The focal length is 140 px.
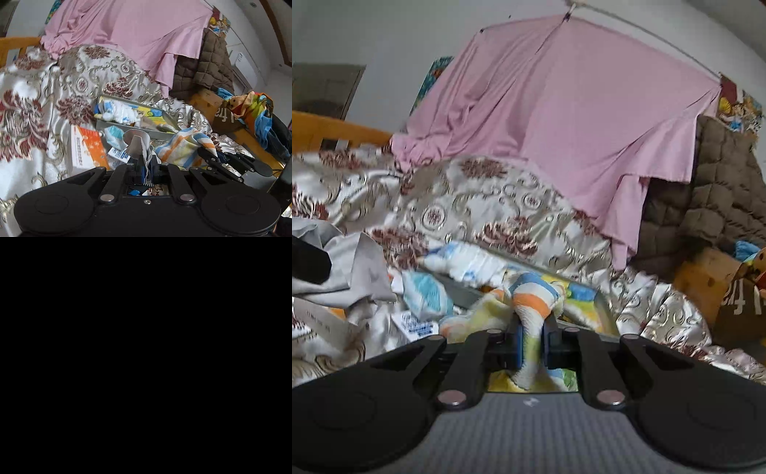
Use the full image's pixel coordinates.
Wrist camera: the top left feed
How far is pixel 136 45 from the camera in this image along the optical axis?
39.95 inches

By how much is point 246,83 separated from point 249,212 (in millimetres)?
2369

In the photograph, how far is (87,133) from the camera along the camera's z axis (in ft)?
0.991

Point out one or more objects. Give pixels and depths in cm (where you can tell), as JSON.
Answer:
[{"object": "brown quilted coat", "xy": [206, 69], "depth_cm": 80.0}, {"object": "grey tray", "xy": [135, 127]}, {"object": "pink sheet", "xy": [137, 33], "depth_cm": 95.7}, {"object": "orange-white box", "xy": [85, 145], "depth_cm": 26.2}, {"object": "grey-white cloth", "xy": [137, 143]}, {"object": "floral satin cover", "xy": [36, 109], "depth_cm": 24.8}]

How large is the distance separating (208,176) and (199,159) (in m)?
0.180

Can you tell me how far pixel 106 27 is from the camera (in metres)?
0.845

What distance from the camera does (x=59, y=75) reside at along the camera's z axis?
434mm

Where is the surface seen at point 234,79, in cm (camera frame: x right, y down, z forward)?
(132.5, -71.3, 169.1)

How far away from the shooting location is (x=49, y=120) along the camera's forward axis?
0.817 feet

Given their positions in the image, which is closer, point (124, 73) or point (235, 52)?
point (124, 73)

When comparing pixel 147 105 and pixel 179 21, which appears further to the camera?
pixel 179 21

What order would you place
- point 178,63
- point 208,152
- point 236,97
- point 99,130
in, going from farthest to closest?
point 178,63
point 236,97
point 99,130
point 208,152

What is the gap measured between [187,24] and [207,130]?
1.066 meters

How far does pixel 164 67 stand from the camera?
889 mm

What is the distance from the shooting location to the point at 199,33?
0.814 metres

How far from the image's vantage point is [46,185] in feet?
0.543

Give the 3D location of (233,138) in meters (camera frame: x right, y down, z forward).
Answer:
(0.451, 0.066, 0.610)

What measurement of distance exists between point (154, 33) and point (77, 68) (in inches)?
31.96
